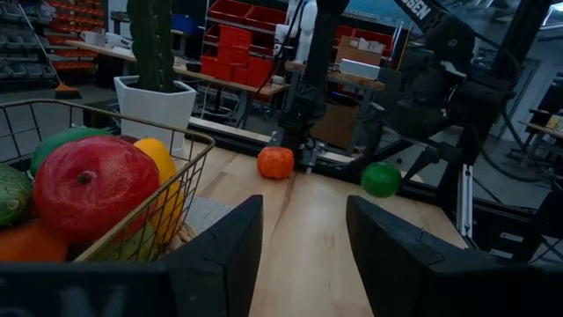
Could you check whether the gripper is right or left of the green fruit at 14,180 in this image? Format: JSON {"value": "right"}
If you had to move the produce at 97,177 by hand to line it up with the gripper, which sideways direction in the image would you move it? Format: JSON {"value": "right"}
